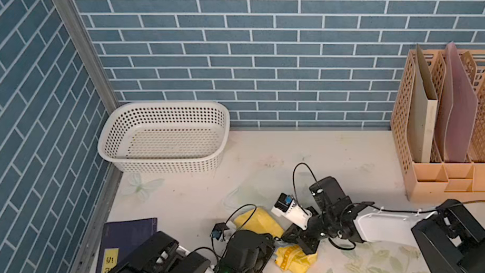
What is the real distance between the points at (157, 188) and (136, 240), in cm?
16.6
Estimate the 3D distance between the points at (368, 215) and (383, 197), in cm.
36.3
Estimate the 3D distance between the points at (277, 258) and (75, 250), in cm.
53.4
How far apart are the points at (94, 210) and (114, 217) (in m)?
0.11
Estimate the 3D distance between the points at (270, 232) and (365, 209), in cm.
30.5
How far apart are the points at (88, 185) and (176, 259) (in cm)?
63.2
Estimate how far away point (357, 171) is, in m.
1.13
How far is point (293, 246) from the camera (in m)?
0.94
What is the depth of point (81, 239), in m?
1.03
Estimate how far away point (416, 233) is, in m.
0.57
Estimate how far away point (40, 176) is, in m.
0.85
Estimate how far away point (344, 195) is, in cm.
83.2
